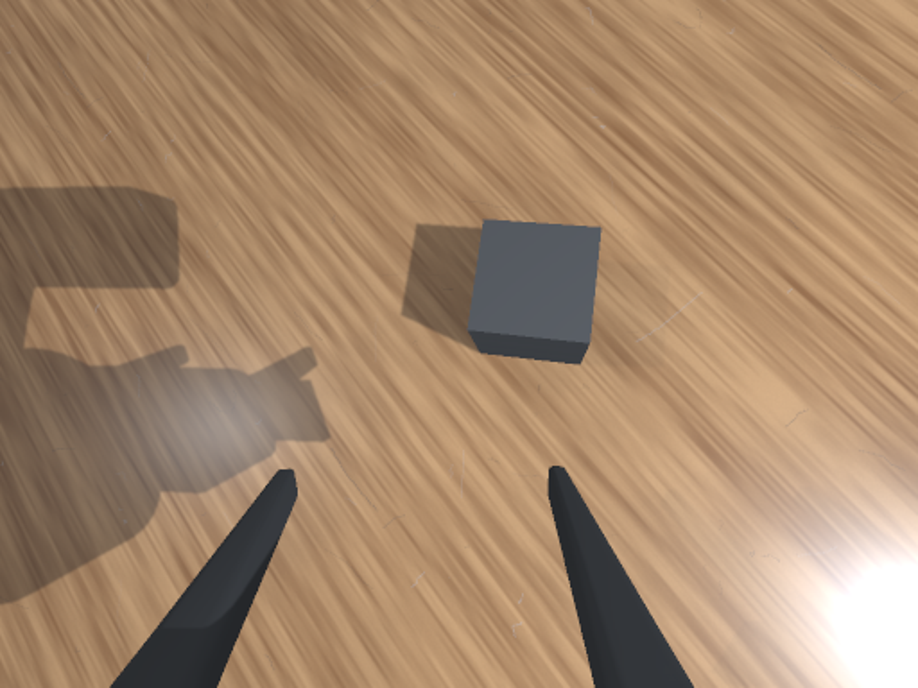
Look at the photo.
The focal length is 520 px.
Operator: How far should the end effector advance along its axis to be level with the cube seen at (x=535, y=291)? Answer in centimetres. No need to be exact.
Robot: 9 cm
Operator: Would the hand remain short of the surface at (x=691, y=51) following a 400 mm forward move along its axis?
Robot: no
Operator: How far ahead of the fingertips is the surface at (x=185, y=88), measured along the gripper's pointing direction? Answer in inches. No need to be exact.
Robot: 9 in
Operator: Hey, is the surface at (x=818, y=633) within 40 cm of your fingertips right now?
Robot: yes
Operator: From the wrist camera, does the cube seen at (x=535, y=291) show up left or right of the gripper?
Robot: right
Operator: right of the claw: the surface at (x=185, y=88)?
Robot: no
